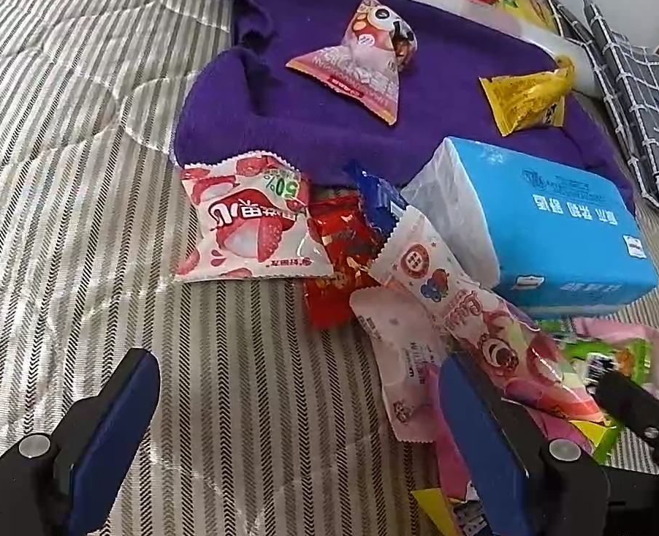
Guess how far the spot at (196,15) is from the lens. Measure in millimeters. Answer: ~304 mm
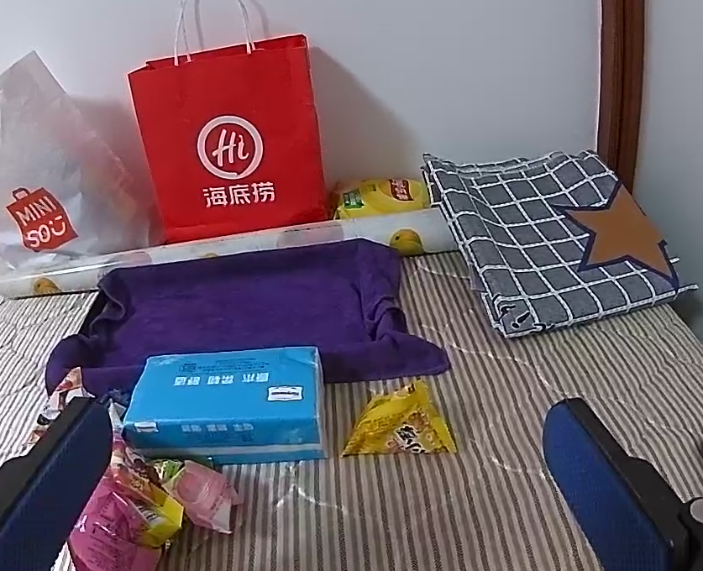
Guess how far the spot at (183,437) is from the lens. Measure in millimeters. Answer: ~376 mm
